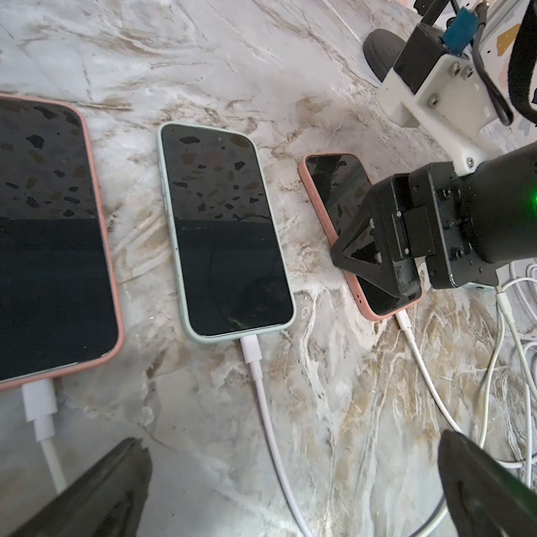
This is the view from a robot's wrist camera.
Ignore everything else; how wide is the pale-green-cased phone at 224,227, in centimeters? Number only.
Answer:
7.0
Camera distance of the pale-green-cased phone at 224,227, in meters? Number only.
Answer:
0.200
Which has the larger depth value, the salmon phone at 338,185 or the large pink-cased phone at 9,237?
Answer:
salmon phone
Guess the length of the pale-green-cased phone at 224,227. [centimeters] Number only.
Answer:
14.6
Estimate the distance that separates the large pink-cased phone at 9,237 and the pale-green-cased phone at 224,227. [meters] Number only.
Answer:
0.107
